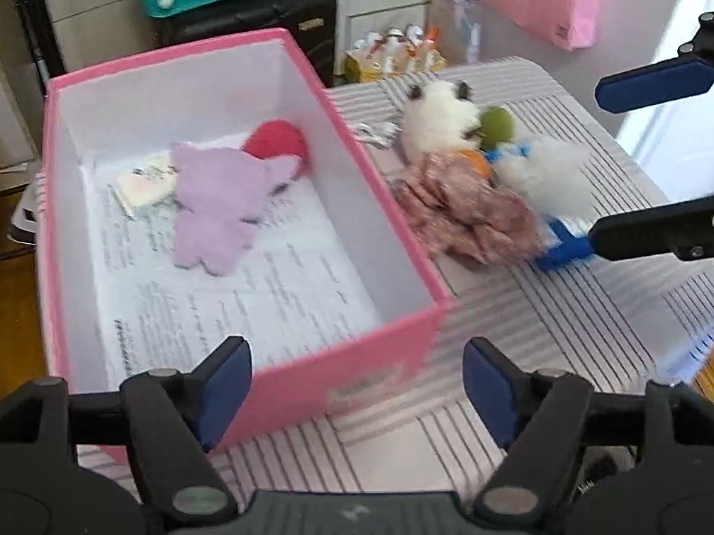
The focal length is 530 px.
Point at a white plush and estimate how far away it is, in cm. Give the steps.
Location: (441, 118)
Edge pixels: (401, 127), (478, 109)
Apparent size = sqrt((478 - 401)**2 + (127 - 109)**2) = 79 px
Physical size ~ 7.1 cm
Depth = focal length * physical size / apparent size = 530 * 7.1 / 79 = 47.6 cm
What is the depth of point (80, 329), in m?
0.287
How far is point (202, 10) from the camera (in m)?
0.885
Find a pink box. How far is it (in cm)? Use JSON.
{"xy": [130, 108], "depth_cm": 41.5}
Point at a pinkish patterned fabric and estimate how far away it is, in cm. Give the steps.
Location: (453, 211)
Edge pixels: (404, 175), (523, 260)
Apparent size = sqrt((523 - 404)**2 + (260 - 175)**2) = 146 px
Physical size ~ 11.4 cm
Depth = focal length * physical size / apparent size = 530 * 11.4 / 146 = 41.4 cm
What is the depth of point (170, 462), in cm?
7.0
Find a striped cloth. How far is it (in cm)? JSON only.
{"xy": [630, 323], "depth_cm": 39.1}
